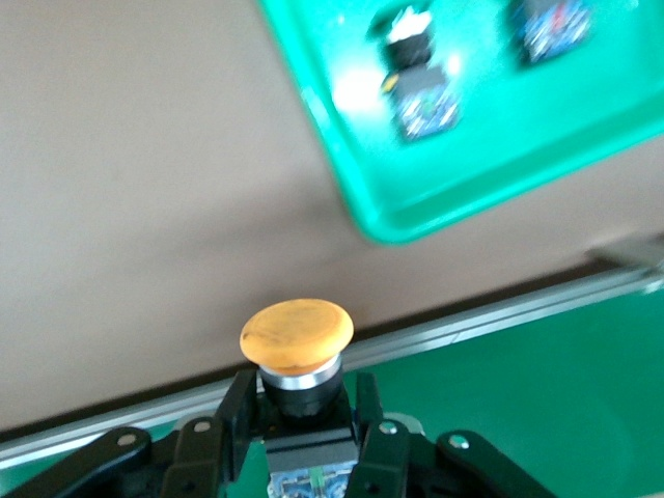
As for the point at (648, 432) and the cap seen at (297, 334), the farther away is the point at (648, 432).
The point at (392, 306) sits twelve inches from the camera.
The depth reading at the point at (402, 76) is ten inches.
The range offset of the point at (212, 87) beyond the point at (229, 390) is five inches.
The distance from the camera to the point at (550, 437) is ten inches.
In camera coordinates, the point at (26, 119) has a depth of eleven inches.
